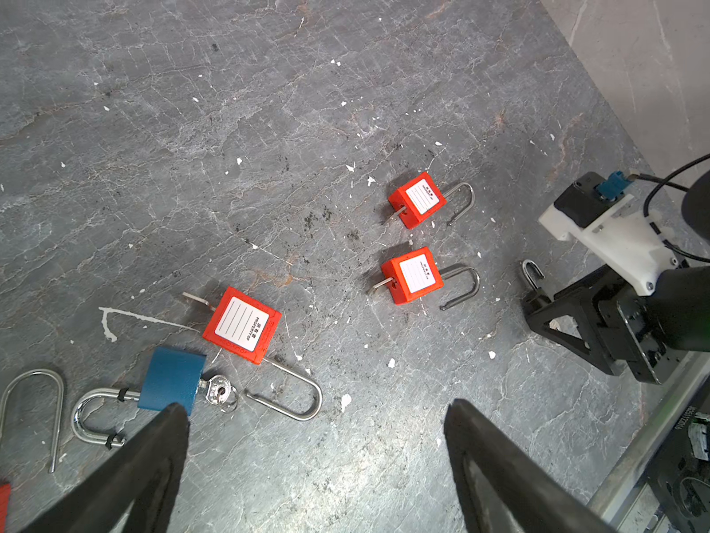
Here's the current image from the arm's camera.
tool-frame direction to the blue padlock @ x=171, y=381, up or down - Down.
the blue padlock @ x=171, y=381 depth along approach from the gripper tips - 8.2 cm.
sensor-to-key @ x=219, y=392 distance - 21.3 cm.
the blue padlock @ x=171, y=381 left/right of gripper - Left.
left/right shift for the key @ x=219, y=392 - 6.8 cm to the left.
